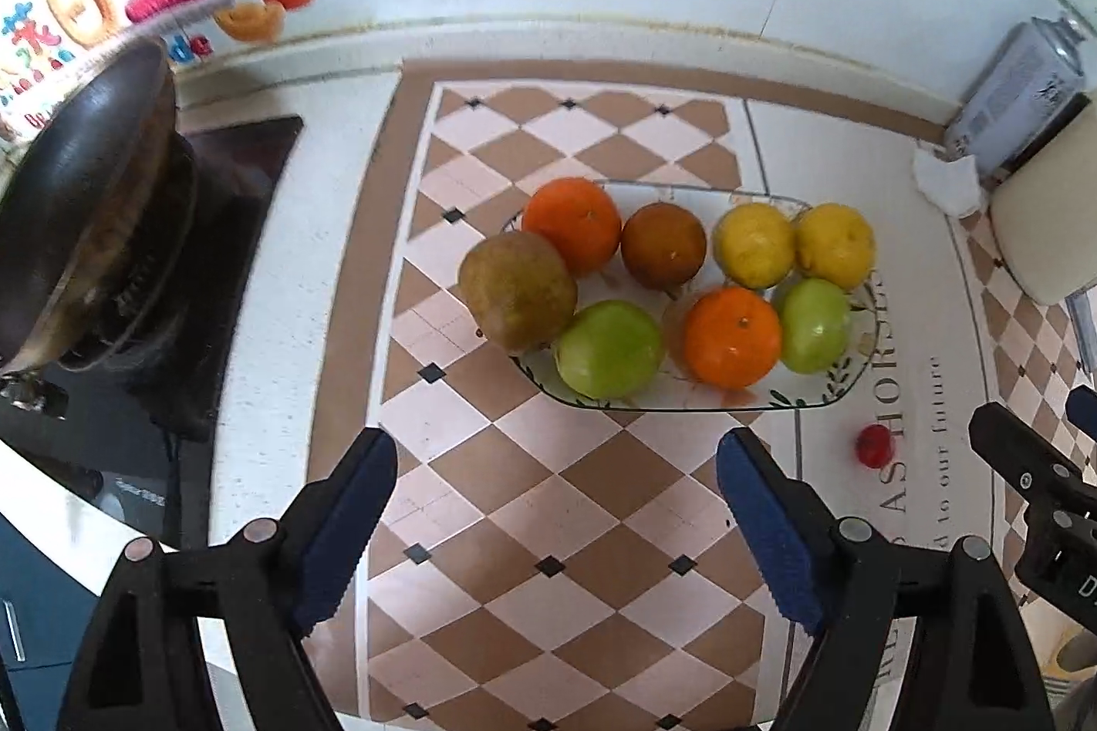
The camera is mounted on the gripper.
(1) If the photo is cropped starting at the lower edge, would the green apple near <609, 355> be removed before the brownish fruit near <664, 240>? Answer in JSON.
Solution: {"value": "yes"}
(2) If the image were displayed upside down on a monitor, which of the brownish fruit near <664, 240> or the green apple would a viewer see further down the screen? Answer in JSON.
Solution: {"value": "the brownish fruit"}
